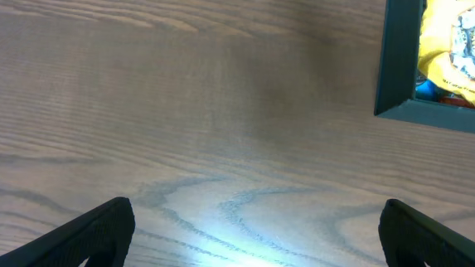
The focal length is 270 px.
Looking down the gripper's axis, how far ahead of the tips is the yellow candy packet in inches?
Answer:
I'd say 8.1 in.
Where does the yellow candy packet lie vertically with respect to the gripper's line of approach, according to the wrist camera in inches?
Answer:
It's 1.5 in up.
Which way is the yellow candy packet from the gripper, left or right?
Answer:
I'm going with right.
